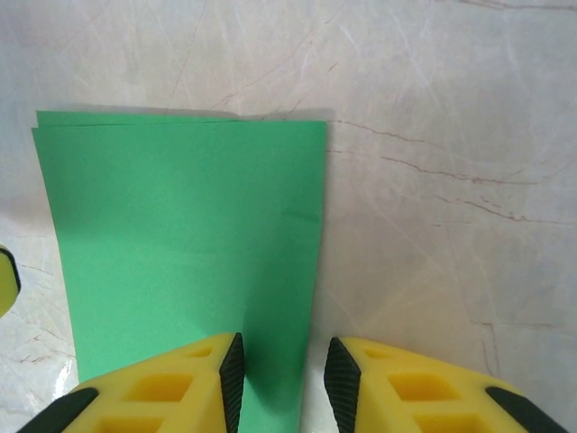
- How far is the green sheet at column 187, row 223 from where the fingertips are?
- Around 4.4 cm to the green sheet at column 187, row 223.
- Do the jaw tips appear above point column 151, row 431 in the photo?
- Yes.
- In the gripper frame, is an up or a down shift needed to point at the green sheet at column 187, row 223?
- Move the gripper up.
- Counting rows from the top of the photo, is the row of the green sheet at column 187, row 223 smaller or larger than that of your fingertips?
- The row number is smaller for the green sheet at column 187, row 223.
